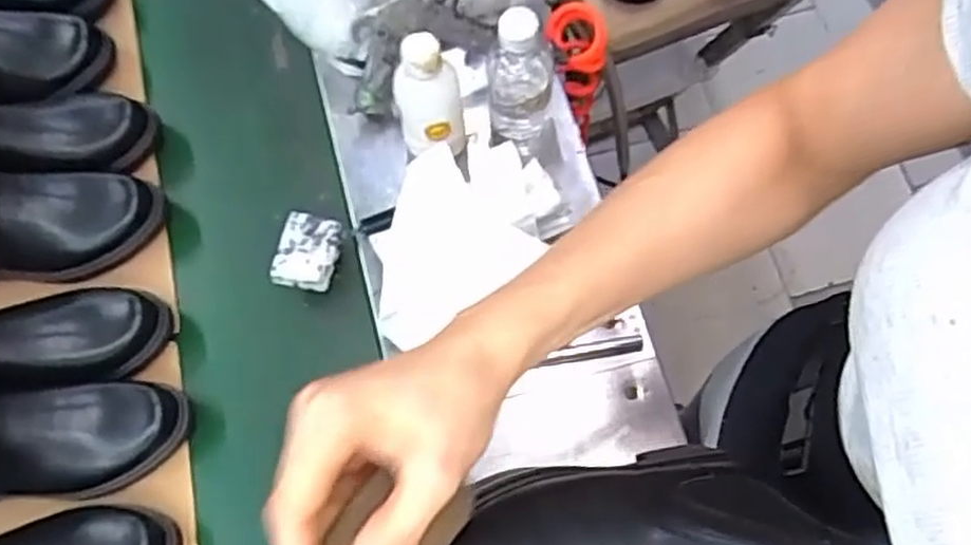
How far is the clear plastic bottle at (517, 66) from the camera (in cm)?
68.1
